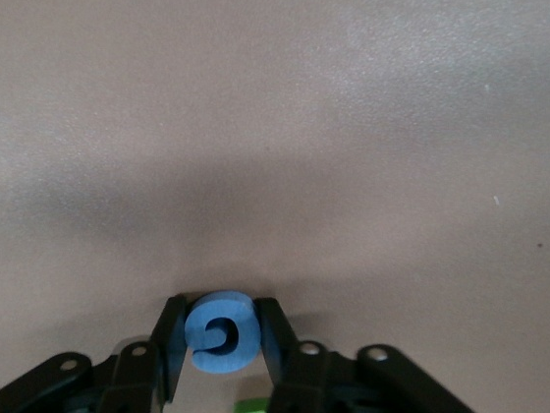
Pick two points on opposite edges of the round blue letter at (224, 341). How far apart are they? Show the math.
Actual size ≈ 3.1 cm
Endpoints: (213, 293), (232, 371)
Size in the image = sqrt((232 - 213)^2 + (371 - 293)^2) = 80 px
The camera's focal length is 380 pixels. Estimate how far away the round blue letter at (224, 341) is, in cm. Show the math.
Distance from the camera = focal length * actual size / size in the image = 380 * 3.1 / 80 = 14.7 cm
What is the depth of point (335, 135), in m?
0.14
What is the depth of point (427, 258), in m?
0.15
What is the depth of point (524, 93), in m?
0.14
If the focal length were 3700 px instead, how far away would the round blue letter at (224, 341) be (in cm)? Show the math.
Distance from the camera = focal length * actual size / size in the image = 3700 * 3.1 / 80 = 143.4 cm
